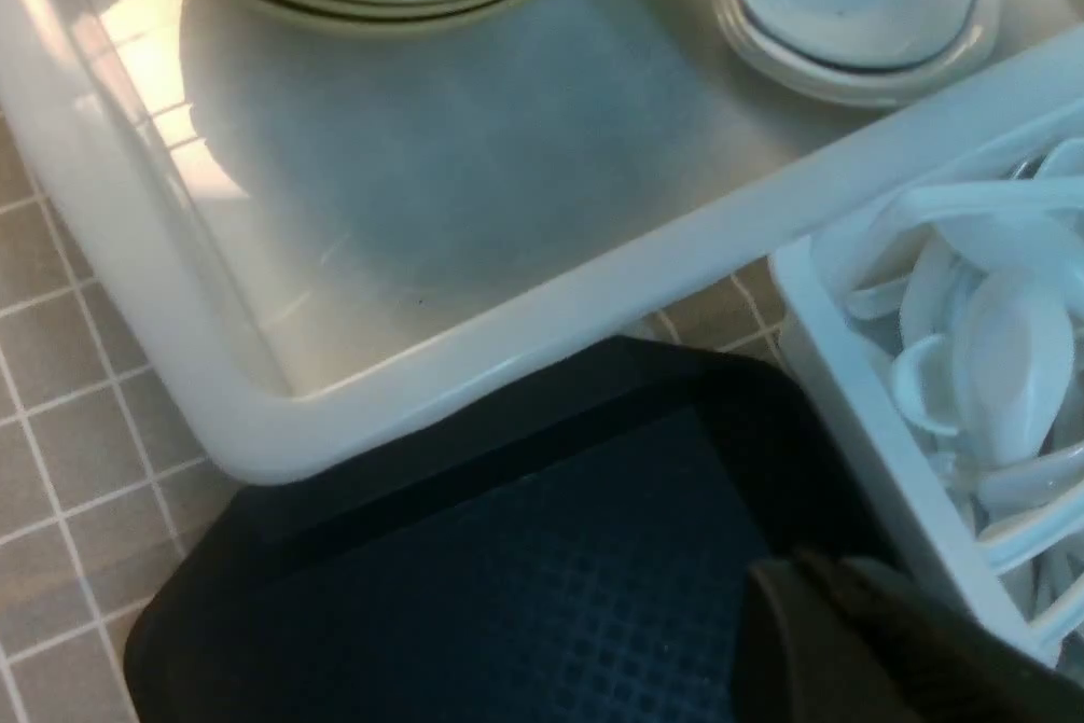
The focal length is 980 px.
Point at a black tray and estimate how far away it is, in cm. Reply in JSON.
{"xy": [468, 594], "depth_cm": 39.9}
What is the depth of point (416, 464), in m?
0.387
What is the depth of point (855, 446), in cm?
39.2
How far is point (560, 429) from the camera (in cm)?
40.0
